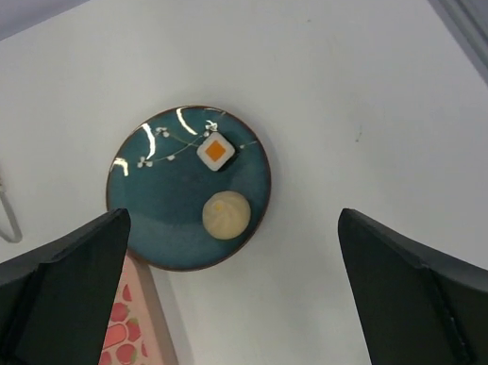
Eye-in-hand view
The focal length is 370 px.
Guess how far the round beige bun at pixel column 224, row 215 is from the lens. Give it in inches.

It's 16.6 inches away.

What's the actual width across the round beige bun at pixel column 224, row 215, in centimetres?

Roughly 5.7 centimetres.

